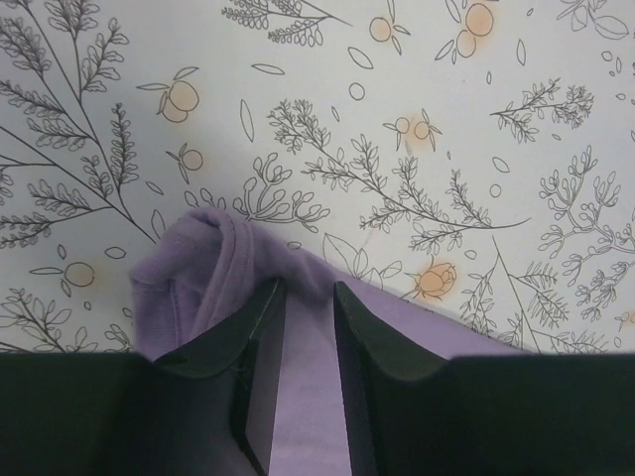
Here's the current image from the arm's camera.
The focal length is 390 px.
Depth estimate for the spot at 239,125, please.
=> Roughly 0.134m
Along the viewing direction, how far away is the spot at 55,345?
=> Roughly 0.136m
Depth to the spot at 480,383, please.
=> Roughly 0.032m
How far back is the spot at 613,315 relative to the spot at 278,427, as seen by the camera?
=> Roughly 0.050m
